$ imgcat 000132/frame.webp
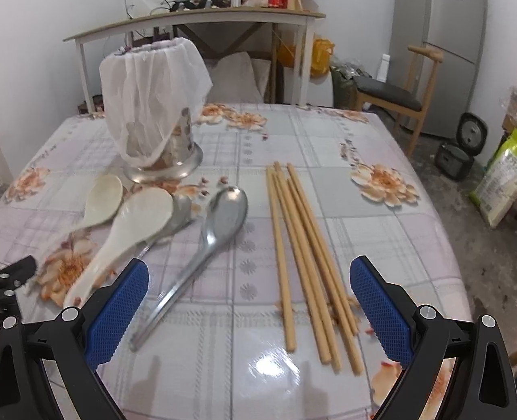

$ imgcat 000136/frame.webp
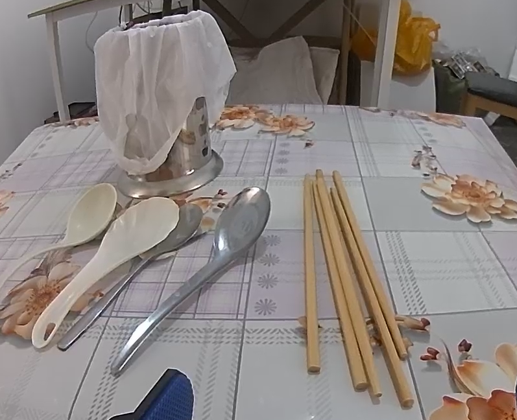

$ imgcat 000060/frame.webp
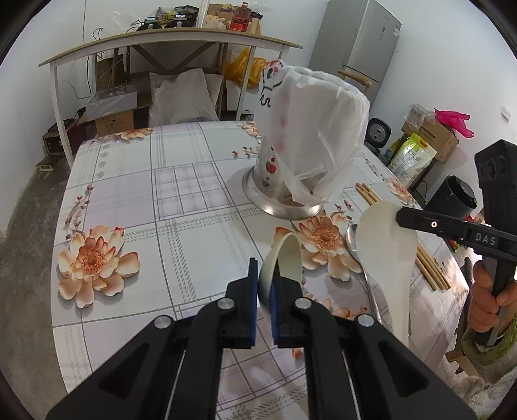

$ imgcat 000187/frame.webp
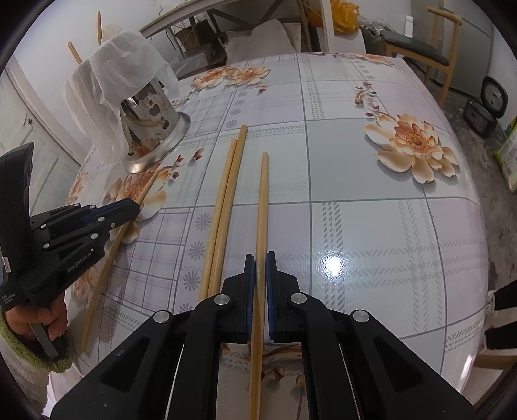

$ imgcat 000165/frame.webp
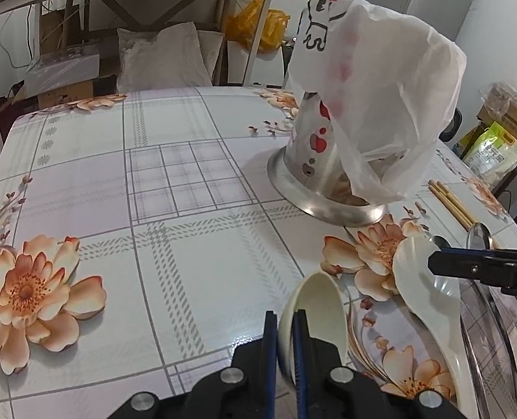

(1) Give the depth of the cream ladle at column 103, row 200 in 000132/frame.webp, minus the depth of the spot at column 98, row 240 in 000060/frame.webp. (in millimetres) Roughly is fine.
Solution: 74
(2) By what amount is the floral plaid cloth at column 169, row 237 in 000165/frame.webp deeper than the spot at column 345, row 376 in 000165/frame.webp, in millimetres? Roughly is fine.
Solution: 114
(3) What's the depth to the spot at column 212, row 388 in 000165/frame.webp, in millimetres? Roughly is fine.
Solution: 67
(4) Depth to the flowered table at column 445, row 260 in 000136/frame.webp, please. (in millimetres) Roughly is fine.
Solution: 283
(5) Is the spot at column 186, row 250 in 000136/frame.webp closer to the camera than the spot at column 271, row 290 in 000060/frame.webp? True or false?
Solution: False
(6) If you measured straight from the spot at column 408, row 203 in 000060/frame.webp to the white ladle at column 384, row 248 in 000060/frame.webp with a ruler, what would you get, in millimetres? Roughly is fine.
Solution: 315
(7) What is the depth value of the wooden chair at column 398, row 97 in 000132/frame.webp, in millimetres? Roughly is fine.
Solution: 947
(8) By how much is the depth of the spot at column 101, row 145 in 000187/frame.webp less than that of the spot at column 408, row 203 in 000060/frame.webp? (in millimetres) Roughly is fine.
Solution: 202
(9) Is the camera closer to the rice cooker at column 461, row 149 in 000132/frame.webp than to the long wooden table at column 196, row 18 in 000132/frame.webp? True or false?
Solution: False
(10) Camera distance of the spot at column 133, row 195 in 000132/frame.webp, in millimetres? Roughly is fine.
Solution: 258
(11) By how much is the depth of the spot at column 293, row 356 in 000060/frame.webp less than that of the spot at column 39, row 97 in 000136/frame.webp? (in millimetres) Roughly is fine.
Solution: 1639
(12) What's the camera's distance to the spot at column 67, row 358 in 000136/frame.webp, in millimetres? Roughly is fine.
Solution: 228
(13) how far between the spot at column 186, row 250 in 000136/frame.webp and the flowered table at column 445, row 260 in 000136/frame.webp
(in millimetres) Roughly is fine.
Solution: 206
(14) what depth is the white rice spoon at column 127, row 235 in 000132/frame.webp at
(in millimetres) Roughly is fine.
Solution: 223
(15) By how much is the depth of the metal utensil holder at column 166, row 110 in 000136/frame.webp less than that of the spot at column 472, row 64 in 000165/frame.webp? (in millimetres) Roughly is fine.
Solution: 1158
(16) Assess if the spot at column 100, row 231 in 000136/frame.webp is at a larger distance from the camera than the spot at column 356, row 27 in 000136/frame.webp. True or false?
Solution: False
